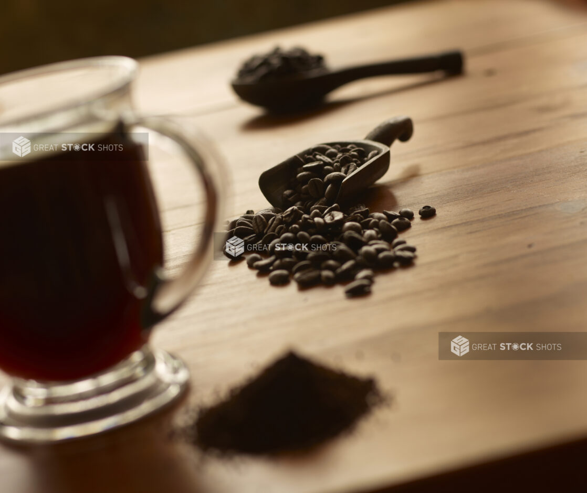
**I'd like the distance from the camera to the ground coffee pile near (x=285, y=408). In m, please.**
0.379

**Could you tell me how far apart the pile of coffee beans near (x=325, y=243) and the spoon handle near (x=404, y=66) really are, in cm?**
31.9

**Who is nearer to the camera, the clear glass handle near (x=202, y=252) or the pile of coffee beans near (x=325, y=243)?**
clear glass handle

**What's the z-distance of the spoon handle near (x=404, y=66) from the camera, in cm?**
76.1

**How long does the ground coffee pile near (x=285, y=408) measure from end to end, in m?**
0.071

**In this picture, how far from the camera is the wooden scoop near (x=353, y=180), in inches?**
20.6

